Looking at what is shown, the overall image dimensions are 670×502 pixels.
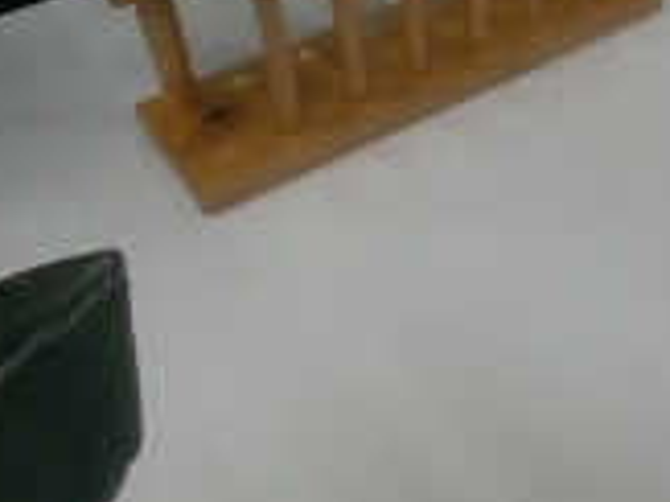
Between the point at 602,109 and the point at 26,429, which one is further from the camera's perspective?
the point at 602,109

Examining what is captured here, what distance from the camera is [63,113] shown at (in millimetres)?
417

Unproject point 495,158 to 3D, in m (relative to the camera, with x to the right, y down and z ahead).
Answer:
(0.065, -0.037, 0.354)

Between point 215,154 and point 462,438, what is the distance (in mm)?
153

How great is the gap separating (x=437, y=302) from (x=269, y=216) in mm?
80

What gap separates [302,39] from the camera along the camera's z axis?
1.321 feet

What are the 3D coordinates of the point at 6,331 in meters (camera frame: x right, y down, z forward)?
(-0.025, 0.006, 0.075)

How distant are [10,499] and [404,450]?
204 mm

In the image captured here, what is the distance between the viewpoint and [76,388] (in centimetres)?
7.9

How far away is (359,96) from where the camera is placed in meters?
0.367

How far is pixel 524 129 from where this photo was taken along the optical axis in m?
0.364

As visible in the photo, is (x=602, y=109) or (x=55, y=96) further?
(x=55, y=96)

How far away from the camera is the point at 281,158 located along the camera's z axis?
1.157 feet

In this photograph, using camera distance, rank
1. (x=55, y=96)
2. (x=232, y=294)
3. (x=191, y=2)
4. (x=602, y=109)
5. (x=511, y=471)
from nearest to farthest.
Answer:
(x=511, y=471) < (x=232, y=294) < (x=602, y=109) < (x=55, y=96) < (x=191, y=2)

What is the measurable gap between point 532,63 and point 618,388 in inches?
6.88

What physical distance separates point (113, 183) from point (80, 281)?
30.2cm

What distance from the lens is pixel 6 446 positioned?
0.071 meters

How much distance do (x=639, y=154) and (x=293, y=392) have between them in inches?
6.55

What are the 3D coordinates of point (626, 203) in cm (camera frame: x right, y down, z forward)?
(11.0, -1.8, 32.6)

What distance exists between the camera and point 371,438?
0.272m

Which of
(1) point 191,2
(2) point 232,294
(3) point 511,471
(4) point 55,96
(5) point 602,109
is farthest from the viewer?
(1) point 191,2

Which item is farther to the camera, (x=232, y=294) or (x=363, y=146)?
(x=363, y=146)

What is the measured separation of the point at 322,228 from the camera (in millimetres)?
340
